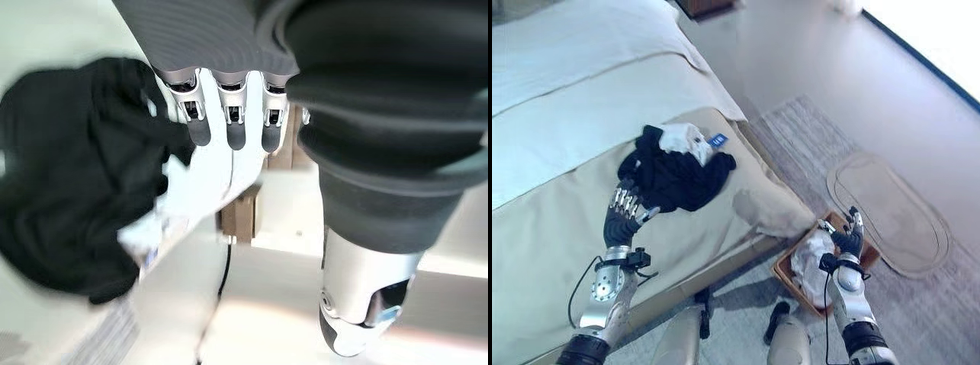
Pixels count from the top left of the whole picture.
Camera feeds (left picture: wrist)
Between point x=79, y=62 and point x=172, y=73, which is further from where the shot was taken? point x=79, y=62
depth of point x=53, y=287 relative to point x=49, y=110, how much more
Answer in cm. 4.2 cm
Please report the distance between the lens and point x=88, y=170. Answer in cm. 26.2 cm
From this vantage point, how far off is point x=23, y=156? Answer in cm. 23.1 cm
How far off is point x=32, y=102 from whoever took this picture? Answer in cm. 23.4 cm
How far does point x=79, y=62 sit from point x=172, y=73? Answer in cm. 30.5 cm
